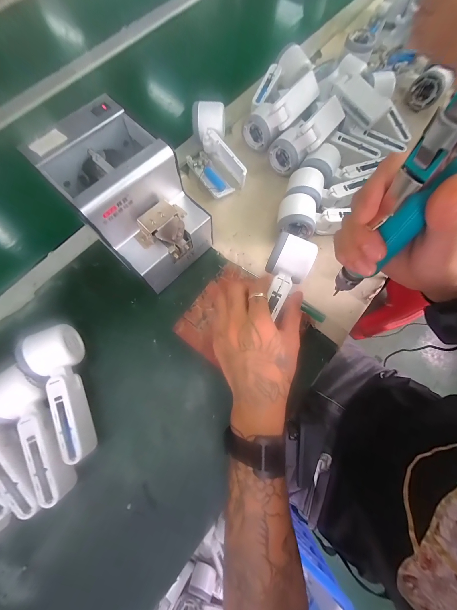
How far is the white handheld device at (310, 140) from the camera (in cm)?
39.9
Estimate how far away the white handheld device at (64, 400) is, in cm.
29.2
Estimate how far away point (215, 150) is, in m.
0.374
